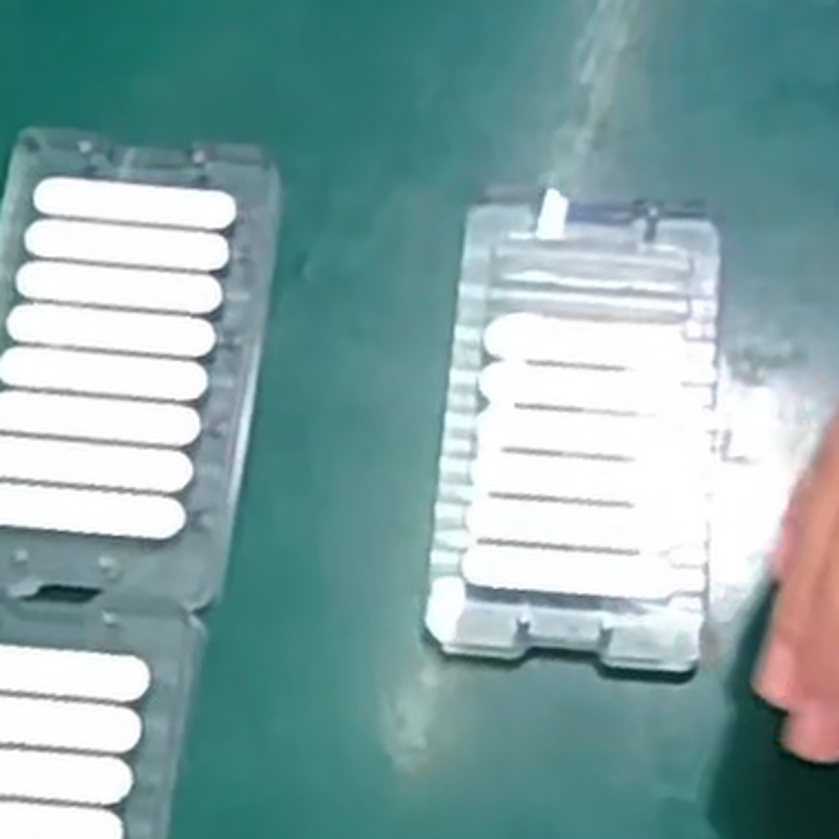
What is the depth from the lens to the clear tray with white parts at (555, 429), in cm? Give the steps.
Edges: (552, 187), (510, 659)
Physical span across the view ≈ 12.1 cm
Span in pixels = √((552 - 510)² + (659 - 187)²) = 474 px
Focal length ≈ 1590 px
Depth = focal length · physical span / span in pixels = 1590 · 12.1 / 474 = 40.6 cm
